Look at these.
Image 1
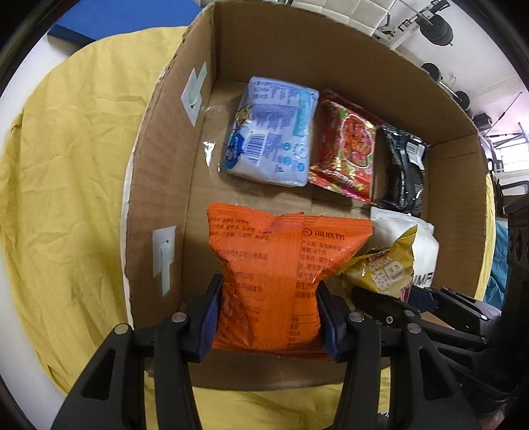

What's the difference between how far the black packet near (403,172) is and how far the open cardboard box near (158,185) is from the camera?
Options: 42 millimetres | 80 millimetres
80 millimetres
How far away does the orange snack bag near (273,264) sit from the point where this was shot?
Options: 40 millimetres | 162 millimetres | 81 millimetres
81 millimetres
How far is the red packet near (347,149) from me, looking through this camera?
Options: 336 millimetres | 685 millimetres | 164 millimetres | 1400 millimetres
164 millimetres
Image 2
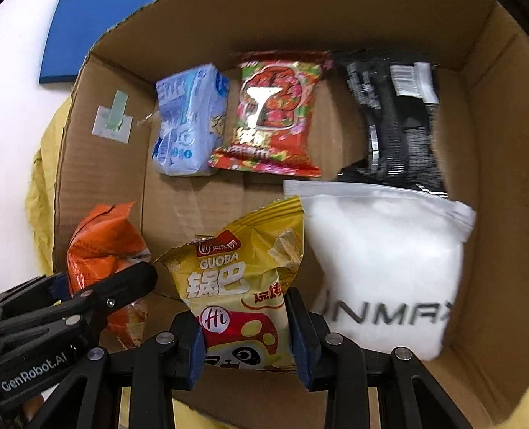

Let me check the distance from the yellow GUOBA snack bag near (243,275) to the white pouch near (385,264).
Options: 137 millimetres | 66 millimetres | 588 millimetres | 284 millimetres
66 millimetres
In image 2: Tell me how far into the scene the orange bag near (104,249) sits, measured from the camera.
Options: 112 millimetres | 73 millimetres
112 millimetres
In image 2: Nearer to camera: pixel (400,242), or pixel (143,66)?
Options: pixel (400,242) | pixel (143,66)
pixel (400,242)
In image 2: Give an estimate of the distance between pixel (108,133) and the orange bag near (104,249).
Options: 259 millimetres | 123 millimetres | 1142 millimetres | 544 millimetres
123 millimetres
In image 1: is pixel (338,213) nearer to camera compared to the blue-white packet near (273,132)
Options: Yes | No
No
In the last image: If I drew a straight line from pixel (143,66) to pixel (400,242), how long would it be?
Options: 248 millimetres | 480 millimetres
248 millimetres
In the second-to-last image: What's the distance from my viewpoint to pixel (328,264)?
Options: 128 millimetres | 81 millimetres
81 millimetres
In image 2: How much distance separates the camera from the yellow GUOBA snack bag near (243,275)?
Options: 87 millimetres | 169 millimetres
87 millimetres
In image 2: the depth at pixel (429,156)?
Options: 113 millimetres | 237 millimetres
113 millimetres
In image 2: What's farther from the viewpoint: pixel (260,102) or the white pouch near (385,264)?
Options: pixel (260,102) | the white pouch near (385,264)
pixel (260,102)
